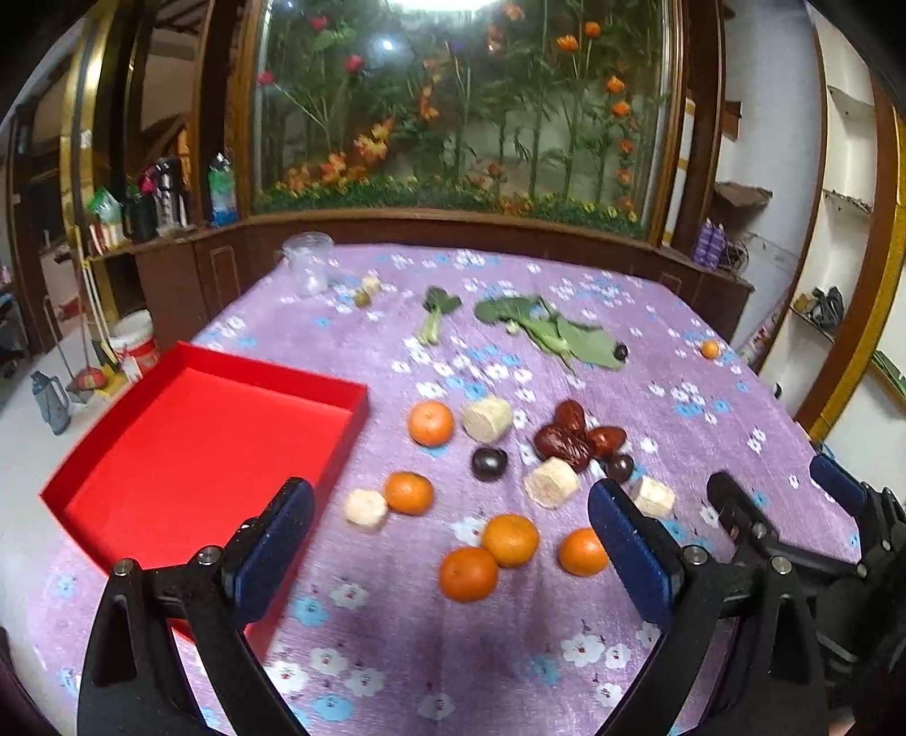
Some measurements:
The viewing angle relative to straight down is 55 deg.
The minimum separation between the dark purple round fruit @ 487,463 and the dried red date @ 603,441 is 0.07 meters.
